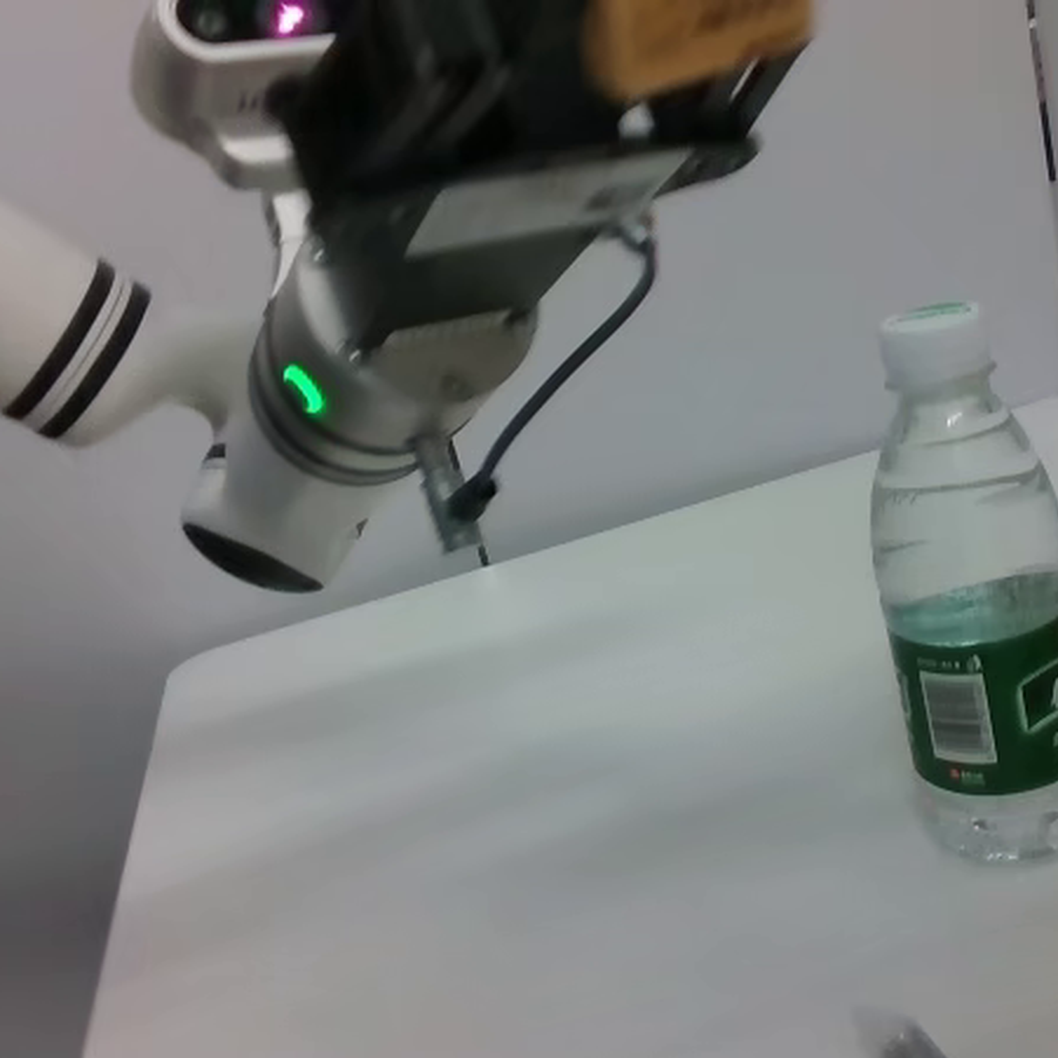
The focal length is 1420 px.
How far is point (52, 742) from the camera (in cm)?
85.3
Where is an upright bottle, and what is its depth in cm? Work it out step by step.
Location: (984, 622)
Edges: (935, 309), (1014, 861)
Apparent size = √((1014 − 935)² + (861 − 309)²) = 558 px
Real size ≈ 17.7 cm
Depth = focal length × real size / apparent size = 1420 × 17.7 / 558 = 45.0 cm
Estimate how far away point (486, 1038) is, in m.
0.434
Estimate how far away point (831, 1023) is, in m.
0.406
